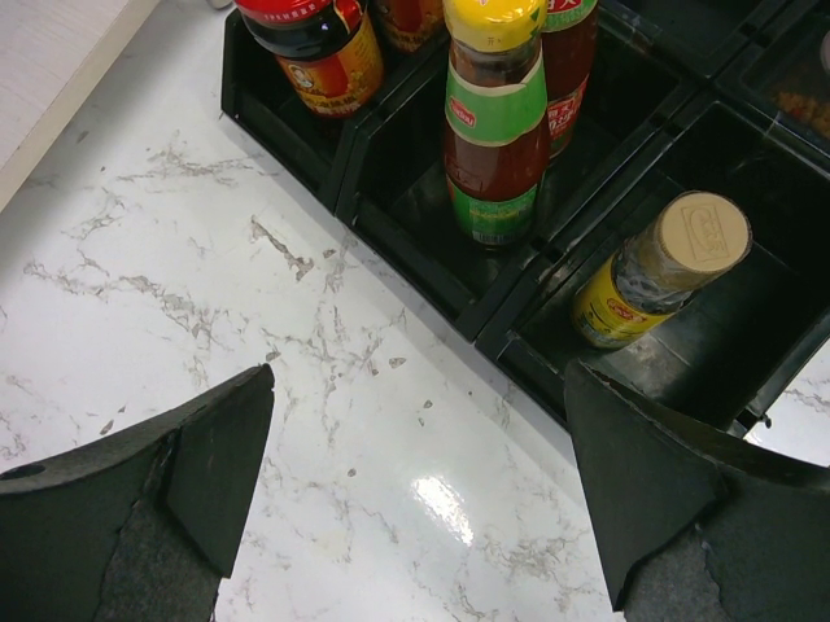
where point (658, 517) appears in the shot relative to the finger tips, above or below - below
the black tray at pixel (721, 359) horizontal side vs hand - right
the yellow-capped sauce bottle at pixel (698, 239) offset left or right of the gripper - 9.2cm to the right
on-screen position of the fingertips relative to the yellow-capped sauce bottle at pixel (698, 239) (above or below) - below
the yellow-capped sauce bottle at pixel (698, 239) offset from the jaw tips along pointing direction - 4.3cm
